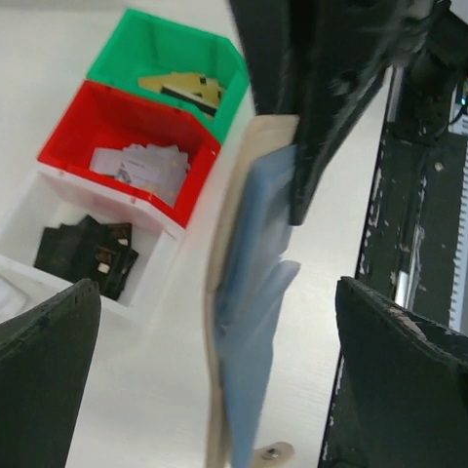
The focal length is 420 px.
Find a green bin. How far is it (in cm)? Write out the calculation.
Pixel: (153, 46)
Edge pixels: (110, 36), (241, 98)
Apparent size = √((241 - 110)² + (98 - 36)²) = 145 px
Actual size ≈ 18.3 cm
Depth = focal length · actual size / apparent size = 420 · 18.3 / 145 = 53.0 cm
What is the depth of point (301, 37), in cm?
13.1
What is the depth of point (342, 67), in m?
0.130
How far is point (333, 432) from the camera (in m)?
0.454
